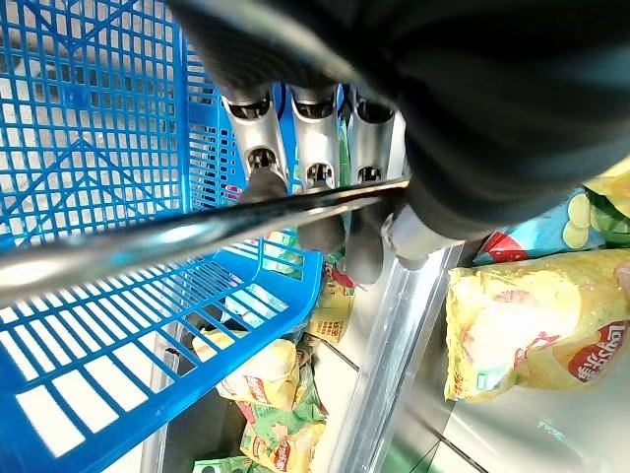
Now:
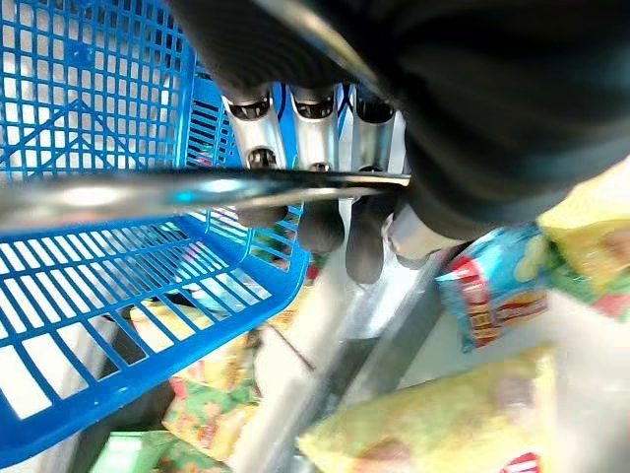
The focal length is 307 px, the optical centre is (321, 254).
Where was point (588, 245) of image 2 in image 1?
out of view
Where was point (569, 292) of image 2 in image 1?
out of view
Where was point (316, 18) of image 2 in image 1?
moved
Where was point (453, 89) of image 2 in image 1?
on the gripper
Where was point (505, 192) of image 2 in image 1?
on the gripper
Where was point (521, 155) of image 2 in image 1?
on the gripper
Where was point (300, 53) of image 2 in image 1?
moved
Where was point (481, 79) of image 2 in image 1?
on the gripper
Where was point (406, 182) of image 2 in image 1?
on the gripper
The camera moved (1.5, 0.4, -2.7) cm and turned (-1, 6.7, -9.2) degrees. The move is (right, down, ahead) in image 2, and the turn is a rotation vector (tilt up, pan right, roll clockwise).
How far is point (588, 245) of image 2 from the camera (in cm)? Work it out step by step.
Match in image 1: out of view, so can't triangulate
Depth by eye ≈ 34.3 cm
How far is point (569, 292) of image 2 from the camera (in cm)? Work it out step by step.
Match in image 1: out of view, so can't triangulate
Depth by eye ≈ 38.8 cm
